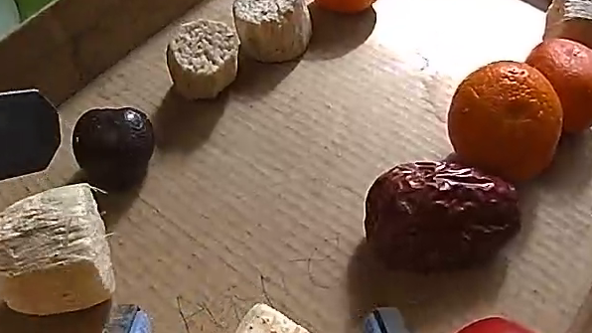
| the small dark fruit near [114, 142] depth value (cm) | 18.7 |
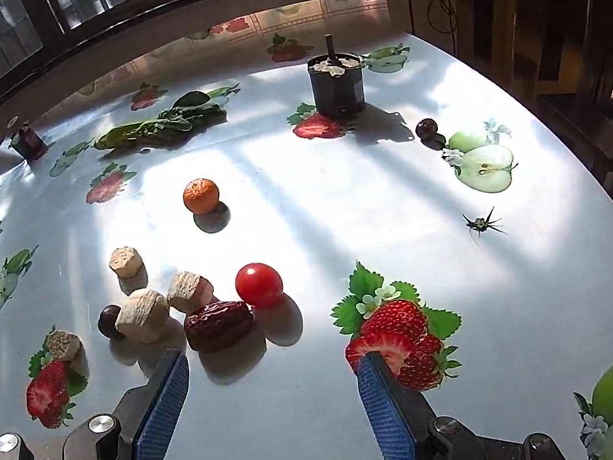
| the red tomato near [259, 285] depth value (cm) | 21.1 |
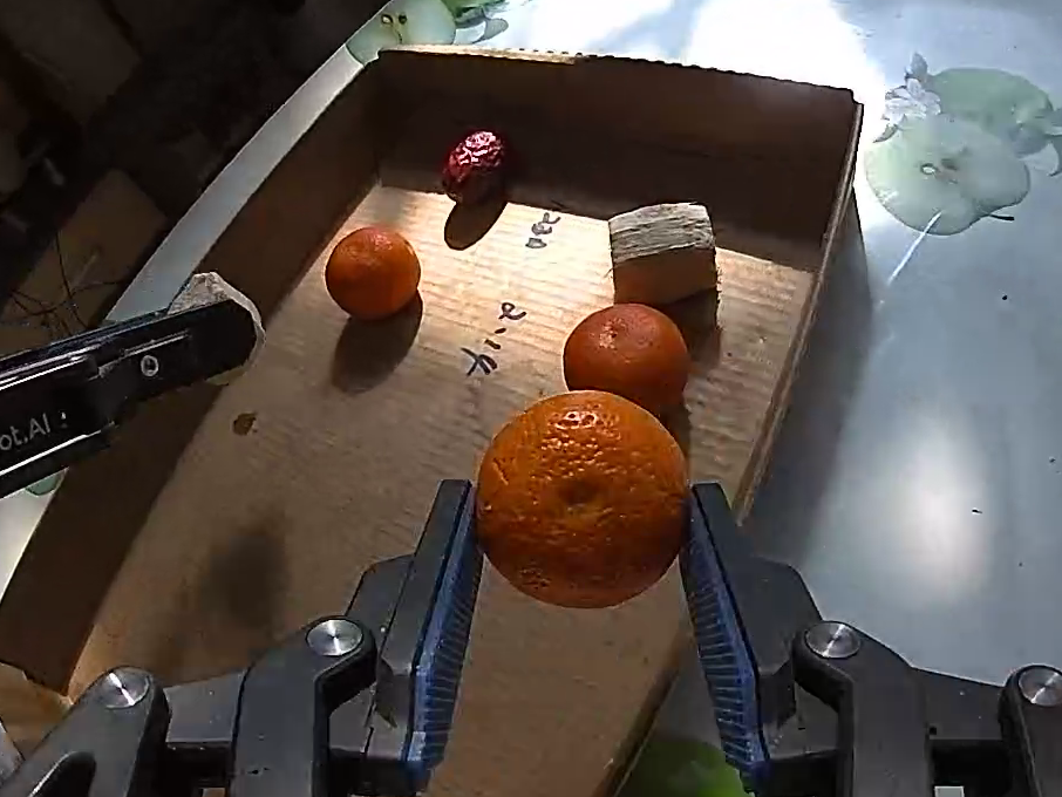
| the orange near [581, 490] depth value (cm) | 10.4 |
